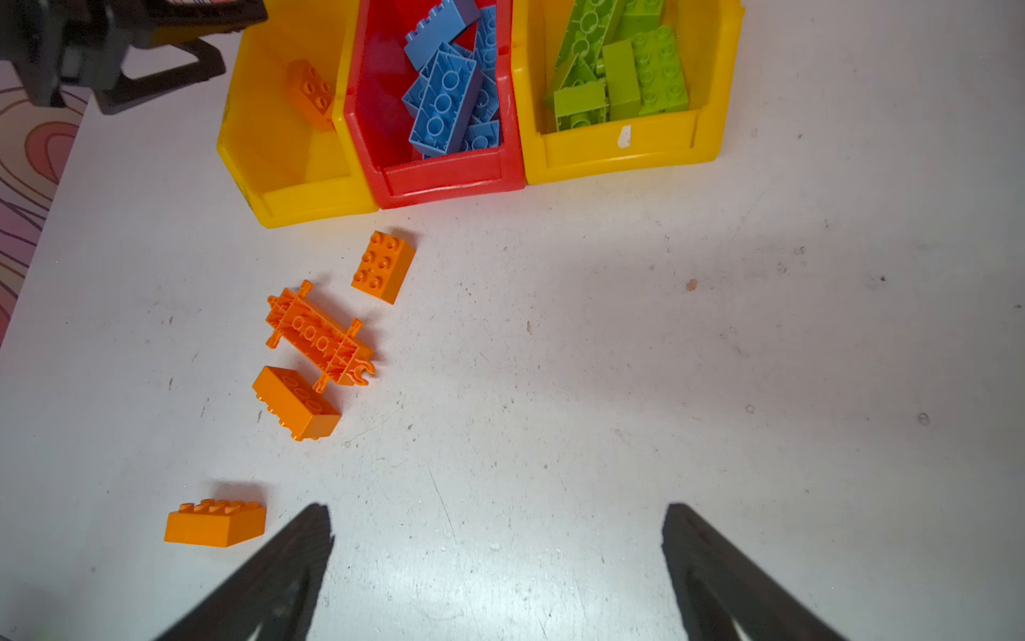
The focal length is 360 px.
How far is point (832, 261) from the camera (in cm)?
21.4
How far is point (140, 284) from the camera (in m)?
0.40
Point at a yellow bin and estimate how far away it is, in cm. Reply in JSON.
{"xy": [667, 139], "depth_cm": 22.1}
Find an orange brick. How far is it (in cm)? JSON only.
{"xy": [304, 412], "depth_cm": 26.2}
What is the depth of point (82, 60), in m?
0.17
